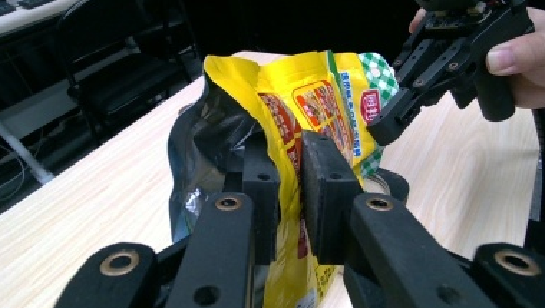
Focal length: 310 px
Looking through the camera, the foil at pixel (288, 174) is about 0.1 metres away.
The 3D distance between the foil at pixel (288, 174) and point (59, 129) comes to 2.2 metres.
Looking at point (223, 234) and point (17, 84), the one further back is point (17, 84).
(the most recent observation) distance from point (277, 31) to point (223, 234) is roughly 1.5 metres
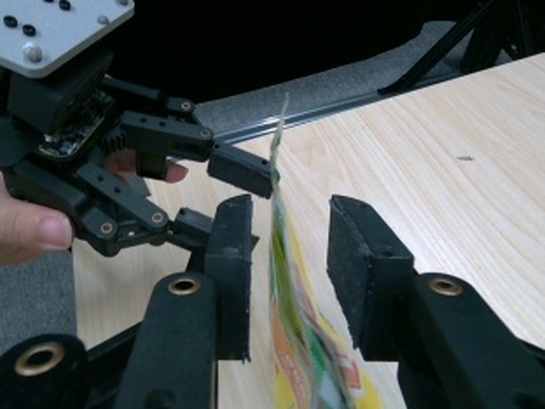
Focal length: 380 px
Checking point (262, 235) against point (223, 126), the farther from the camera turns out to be point (223, 126).
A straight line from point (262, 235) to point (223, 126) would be 1.0 metres long.
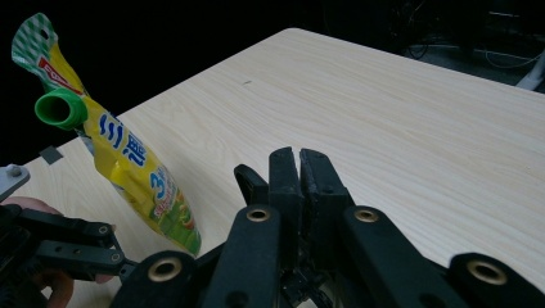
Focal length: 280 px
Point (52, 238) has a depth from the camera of 0.2 metres.
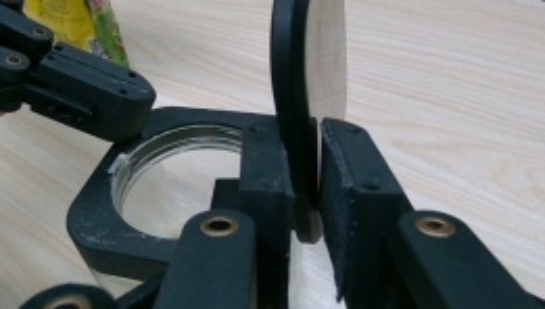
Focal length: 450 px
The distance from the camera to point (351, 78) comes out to 0.3 metres.
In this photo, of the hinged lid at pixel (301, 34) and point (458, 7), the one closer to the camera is the hinged lid at pixel (301, 34).
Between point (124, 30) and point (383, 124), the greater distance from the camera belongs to point (124, 30).
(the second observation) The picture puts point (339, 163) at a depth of 0.4 metres.
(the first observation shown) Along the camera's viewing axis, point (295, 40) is 1.4 metres out.
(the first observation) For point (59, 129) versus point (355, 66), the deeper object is point (59, 129).
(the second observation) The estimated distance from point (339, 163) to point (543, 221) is 0.2 metres.
